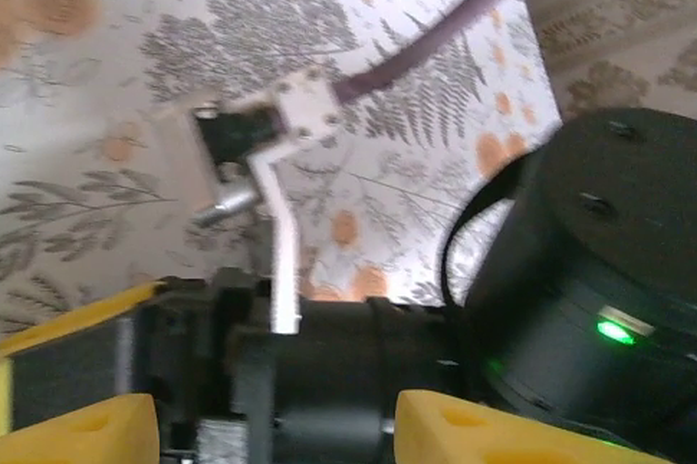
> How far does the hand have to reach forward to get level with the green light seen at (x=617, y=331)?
1.8 cm
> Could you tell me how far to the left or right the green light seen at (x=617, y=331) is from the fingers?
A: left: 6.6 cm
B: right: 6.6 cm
B
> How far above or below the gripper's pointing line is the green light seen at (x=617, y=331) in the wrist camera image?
Up: 0.4 cm
